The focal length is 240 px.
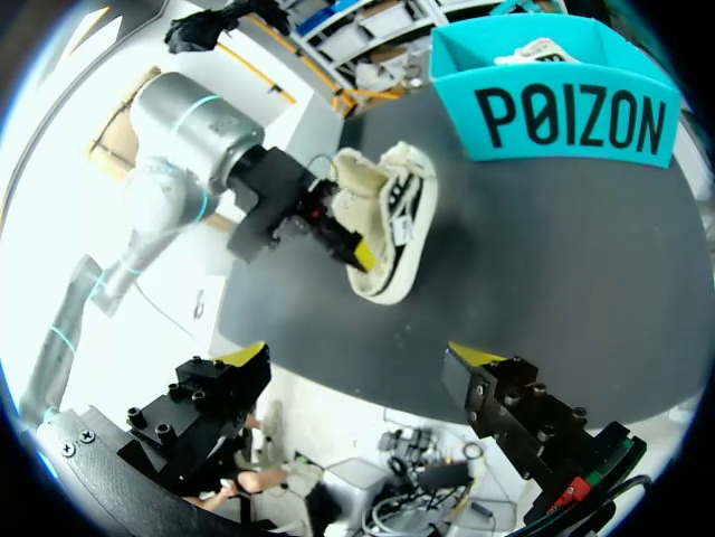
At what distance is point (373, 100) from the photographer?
2020 millimetres

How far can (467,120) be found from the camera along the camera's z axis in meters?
0.25

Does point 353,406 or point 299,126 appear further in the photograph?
point 353,406

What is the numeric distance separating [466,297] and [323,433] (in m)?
1.28

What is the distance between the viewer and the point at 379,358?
305mm

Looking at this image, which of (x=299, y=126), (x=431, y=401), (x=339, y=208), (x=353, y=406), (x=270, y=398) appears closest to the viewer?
(x=431, y=401)

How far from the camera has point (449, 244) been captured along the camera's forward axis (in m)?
0.30

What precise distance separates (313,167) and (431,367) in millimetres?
462

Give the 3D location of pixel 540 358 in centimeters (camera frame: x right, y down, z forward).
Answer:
(19.5, 10.0, 18.3)

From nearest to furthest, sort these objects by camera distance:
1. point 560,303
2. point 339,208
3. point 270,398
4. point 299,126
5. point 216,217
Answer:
point 560,303, point 339,208, point 299,126, point 216,217, point 270,398

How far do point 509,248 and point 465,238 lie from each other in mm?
64

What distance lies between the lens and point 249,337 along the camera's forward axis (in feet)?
1.73

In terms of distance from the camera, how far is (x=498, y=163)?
11.39 inches

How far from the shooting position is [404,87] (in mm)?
1564

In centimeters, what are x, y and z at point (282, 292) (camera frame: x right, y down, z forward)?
(-16.6, 6.0, 49.7)

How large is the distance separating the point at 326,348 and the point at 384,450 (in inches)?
30.30

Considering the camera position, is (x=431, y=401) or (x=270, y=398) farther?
(x=270, y=398)

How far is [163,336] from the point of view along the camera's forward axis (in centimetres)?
103.9

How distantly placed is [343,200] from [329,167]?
0.904 feet

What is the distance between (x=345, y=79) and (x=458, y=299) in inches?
102.16

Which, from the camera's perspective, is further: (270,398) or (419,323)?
(270,398)

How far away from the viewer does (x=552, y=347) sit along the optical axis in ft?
0.58

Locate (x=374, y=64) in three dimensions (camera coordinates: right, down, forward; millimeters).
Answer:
(175, -2101, 1817)
